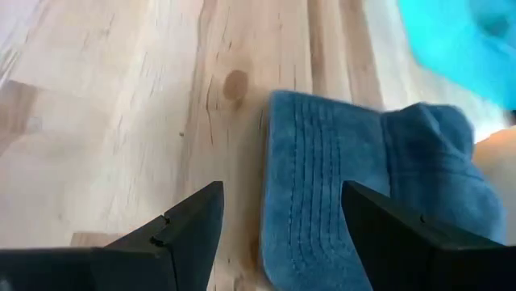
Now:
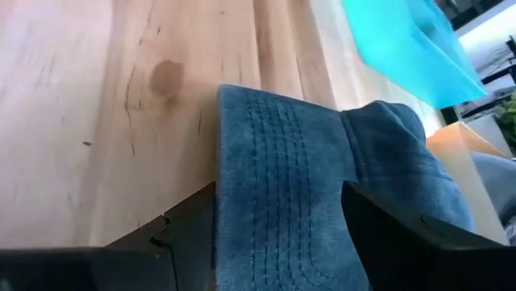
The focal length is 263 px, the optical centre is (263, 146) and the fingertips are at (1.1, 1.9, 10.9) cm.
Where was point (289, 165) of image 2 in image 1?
[323, 157]
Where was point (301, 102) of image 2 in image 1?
[344, 104]
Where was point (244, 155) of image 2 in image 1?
[287, 148]
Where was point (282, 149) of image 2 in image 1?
[319, 144]
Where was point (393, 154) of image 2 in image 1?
[424, 153]
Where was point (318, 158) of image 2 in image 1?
[351, 153]
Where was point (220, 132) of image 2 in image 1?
[269, 129]
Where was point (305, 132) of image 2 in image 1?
[341, 131]
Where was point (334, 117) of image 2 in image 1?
[373, 118]
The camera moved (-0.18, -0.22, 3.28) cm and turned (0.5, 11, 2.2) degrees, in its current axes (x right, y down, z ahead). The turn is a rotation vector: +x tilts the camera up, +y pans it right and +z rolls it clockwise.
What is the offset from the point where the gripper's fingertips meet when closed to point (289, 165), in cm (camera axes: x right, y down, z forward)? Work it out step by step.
Match in image 1: (323, 157)
Lens distortion: small, but there's too little parallax to triangulate reliably
Depth by eye ≈ 11.8 cm
Right of the camera = (x − centre x) × depth / focal length = (289 − 263) × 11.8 / 263 = 1.2 cm
Down from the camera = (y − centre y) × depth / focal length = (165 − 146) × 11.8 / 263 = 0.9 cm
Offset = (right, down, depth) − fingertips = (1.2, 0.9, 11.8) − (1.1, 1.9, 10.9) = (0.1, -1.0, 0.9) cm
Is that point where the fingertips would close? maybe
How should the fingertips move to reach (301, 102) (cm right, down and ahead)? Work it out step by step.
Match in image 1: (344, 104)
Lens distortion: small, but there's too little parallax to triangulate reliably
Depth by eye ≈ 15.1 cm
Right of the camera = (x − centre x) × depth / focal length = (301 − 263) × 15.1 / 263 = 2.2 cm
Down from the camera = (y − centre y) × depth / focal length = (102 − 146) × 15.1 / 263 = -2.5 cm
Offset = (right, down, depth) − fingertips = (2.2, -2.5, 15.1) − (1.1, 1.9, 10.9) = (1.1, -4.4, 4.2) cm
Is that point where the fingertips would close? no
